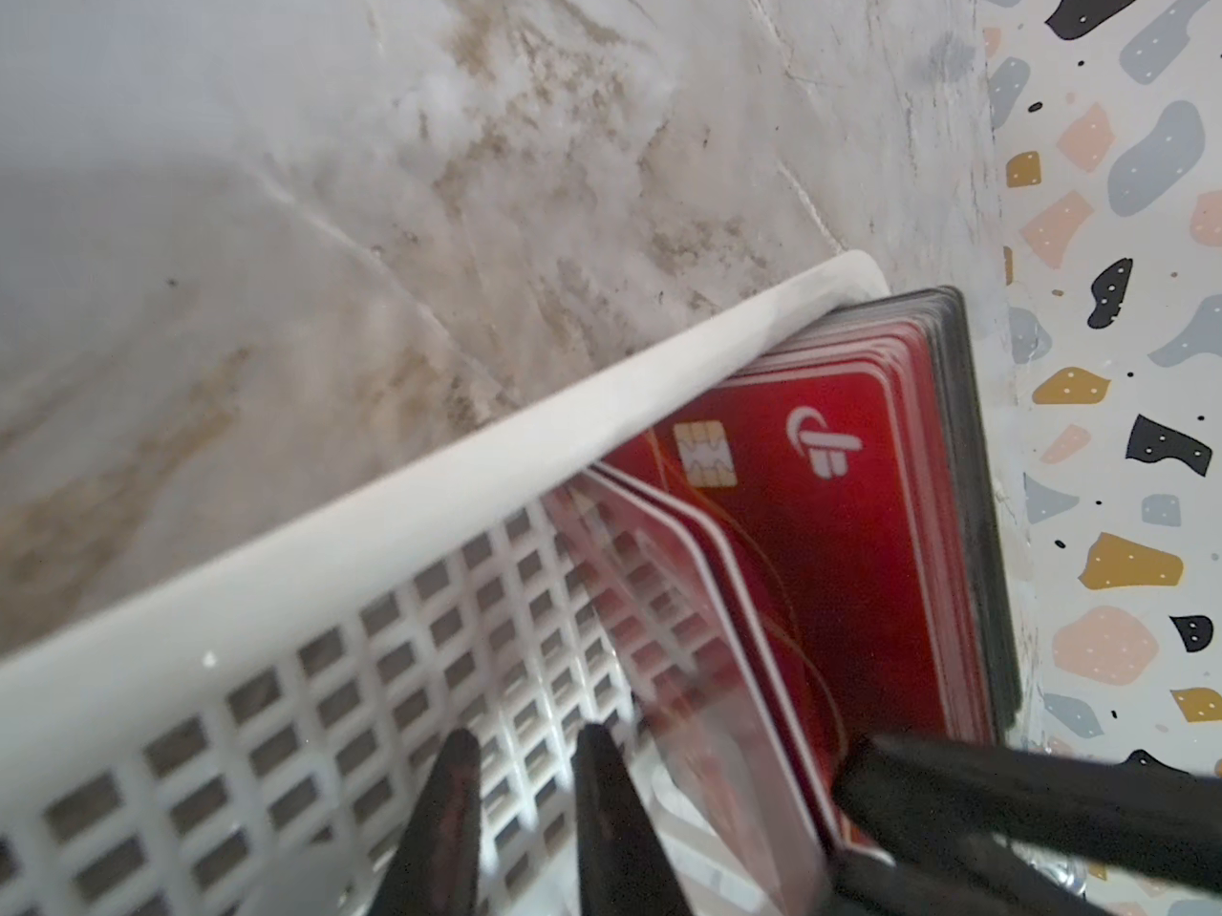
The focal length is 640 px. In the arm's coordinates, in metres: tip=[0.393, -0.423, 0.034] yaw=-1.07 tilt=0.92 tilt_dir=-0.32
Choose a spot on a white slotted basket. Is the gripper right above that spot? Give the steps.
White slotted basket: pixel (204, 745)
Spot straight below the gripper: (480, 738)
Gap right in the picture ≈ -0.041 m
Gap up in the picture ≈ 0.010 m
Picture right, in the arm's axes = (cos(yaw), sin(yaw)) = (cos(-1.07), sin(-1.07)) = (0.480, -0.877)
Picture up, in the arm's axes = (-sin(yaw), cos(yaw)) = (0.877, 0.480)
Move = gap right × picture right + gap up × picture up = -0.041 × (0.480, -0.877) + 0.010 × (0.877, 0.480) = (-0.011, 0.041) m
Goal = tip + move = (0.393, -0.423) + (-0.011, 0.041) = (0.382, -0.382) m
Length of the move = √((-0.011)² + 0.041²) = 0.042 m
Lined up (within 0.02 m)? 0.042 ≥ 0.02, so no
